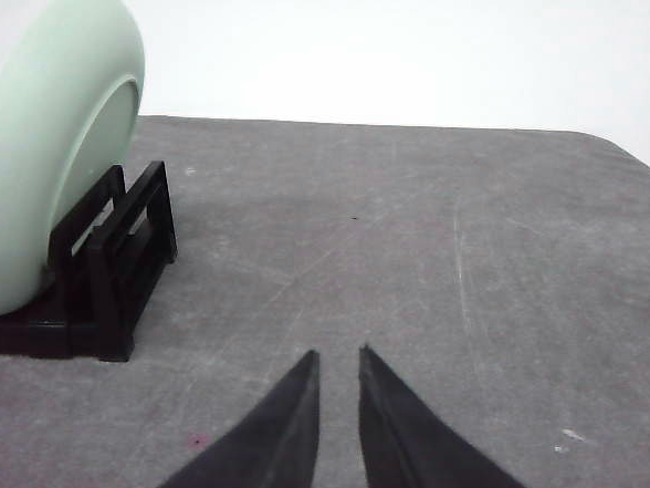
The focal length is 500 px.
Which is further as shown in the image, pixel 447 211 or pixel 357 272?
pixel 447 211

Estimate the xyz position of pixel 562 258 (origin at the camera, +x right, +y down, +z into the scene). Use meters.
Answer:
(0.198, 0.012, 0.413)

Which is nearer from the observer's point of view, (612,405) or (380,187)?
(612,405)

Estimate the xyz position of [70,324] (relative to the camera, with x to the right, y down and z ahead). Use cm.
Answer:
(-14.4, 4.6, 28.9)

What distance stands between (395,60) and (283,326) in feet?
1.557

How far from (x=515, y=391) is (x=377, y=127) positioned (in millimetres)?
483

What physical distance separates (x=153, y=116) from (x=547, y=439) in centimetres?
62.7

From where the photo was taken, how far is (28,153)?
0.707 ft

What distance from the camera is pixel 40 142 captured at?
0.715ft

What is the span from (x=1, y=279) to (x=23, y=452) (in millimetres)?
83

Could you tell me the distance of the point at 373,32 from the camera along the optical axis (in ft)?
2.150

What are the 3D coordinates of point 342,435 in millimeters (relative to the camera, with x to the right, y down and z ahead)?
(9, 98, 255)

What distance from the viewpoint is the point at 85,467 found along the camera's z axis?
0.771 ft

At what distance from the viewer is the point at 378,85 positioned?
27.10 inches

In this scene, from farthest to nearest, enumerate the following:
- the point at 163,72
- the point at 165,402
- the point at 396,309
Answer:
1. the point at 163,72
2. the point at 396,309
3. the point at 165,402

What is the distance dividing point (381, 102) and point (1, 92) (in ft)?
1.820

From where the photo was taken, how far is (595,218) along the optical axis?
1.580 ft

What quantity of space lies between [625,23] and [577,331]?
0.519m

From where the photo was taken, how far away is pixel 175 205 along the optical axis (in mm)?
469

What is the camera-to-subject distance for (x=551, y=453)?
0.820 feet

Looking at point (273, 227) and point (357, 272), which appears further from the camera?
point (273, 227)

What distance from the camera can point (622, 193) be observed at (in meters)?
0.540

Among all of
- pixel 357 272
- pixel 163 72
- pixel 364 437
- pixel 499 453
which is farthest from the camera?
pixel 163 72
